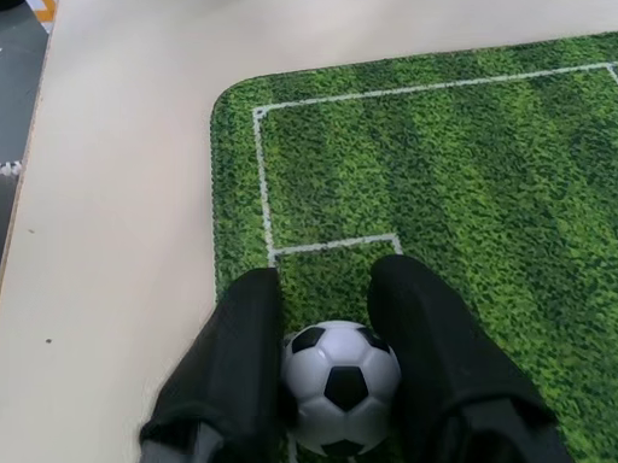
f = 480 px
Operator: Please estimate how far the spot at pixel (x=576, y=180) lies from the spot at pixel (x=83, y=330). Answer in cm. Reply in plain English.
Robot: The direct distance between the spot at pixel (x=576, y=180) and the spot at pixel (x=83, y=330) works out to 12.4 cm.
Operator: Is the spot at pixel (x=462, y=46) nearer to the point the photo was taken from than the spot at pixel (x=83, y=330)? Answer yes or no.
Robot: No
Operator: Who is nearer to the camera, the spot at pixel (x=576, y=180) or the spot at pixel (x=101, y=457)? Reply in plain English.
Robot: Between the spot at pixel (x=576, y=180) and the spot at pixel (x=101, y=457), the lens is nearest to the spot at pixel (x=101, y=457).
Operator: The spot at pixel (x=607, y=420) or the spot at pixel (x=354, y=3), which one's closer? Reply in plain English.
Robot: When the spot at pixel (x=354, y=3) and the spot at pixel (x=607, y=420) are compared by distance to the camera, the closer is the spot at pixel (x=607, y=420).
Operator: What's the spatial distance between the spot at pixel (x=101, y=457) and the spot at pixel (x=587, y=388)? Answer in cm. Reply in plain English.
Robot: The Euclidean distance from the spot at pixel (x=101, y=457) to the spot at pixel (x=587, y=388) measures 9.7 cm.
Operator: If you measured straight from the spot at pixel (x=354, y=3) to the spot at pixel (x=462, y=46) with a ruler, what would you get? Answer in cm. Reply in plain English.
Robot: The actual distance between the spot at pixel (x=354, y=3) and the spot at pixel (x=462, y=46) is close to 4.3 cm.
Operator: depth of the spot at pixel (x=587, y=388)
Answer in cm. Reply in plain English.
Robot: The camera is separated from the spot at pixel (x=587, y=388) by 9.2 cm.
